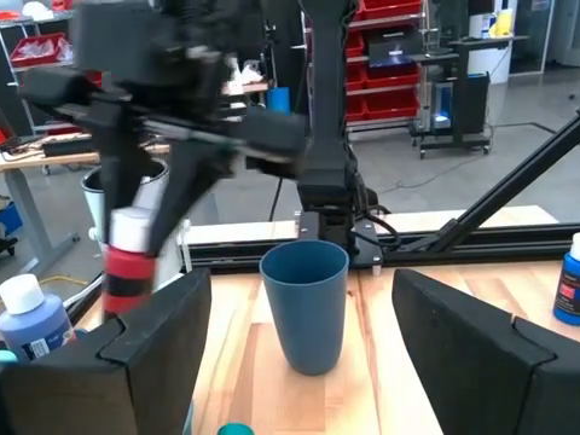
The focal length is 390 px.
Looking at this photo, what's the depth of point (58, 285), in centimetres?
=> 230.4cm, roughly.
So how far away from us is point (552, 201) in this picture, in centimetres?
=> Around 258.9cm.
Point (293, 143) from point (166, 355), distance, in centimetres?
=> About 17.0cm apart.
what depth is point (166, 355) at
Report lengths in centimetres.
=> The depth is 7.2cm.
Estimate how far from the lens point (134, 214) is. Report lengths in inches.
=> 9.7in.
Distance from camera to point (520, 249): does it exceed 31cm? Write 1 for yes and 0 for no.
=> 1
